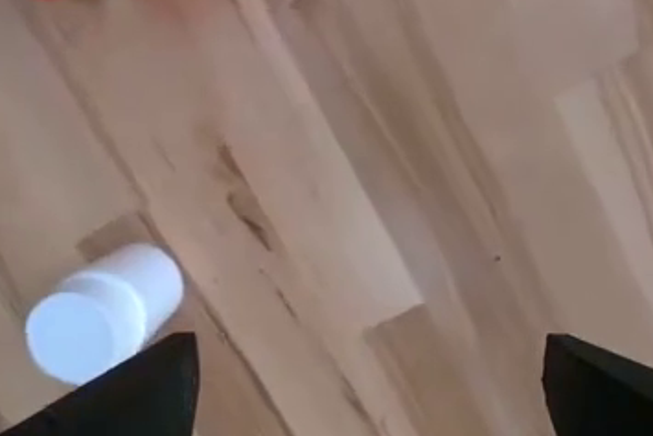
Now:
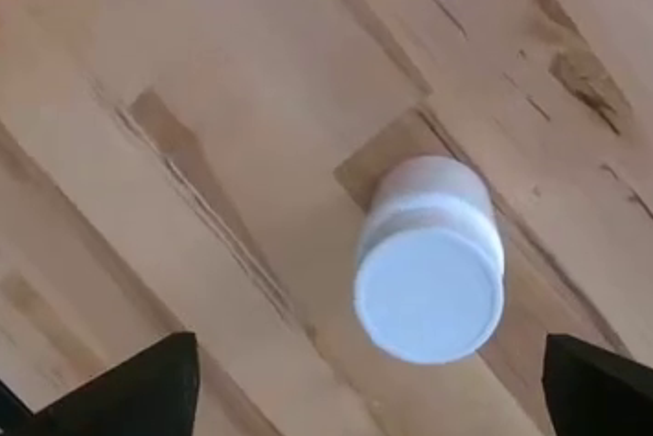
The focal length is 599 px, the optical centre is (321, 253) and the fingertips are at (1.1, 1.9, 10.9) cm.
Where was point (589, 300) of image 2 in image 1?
[249, 364]
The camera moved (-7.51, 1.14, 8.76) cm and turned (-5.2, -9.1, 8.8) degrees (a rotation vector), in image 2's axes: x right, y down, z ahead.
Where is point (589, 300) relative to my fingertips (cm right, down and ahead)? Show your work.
In image 1: (249, 364)
Lens distortion: small
With the camera's turn undone = (249, 364) rotated by (5.2, 9.1, -8.8) degrees = (358, 311)
Shift in x = 358 - 589 = -231 px
Pixels from centre = 358 - 321 = 37 px
Depth = (focal length * move right - pixels from centre * move ahead) / shift = (599 * (-7.51) - 37 * 8.76) / (-231) = (-4498.49 - 324.12) / (-231) = -4822.61 / (-231) = 20.9 cm
Right of the camera = (x - centre x) * depth / focal length = (589 - 321) * 20.9 / 599 = 9.4 cm
Down from the camera = (y - centre y) * depth / focal length = (300 - 253) * 20.9 / 599 = 1.6 cm
Offset = (right, down, depth) - fingertips = (9.4, 1.6, 20.9) - (1.1, 1.9, 10.9) = (8.3, -0.3, 10.0) cm
Between the fingers? no
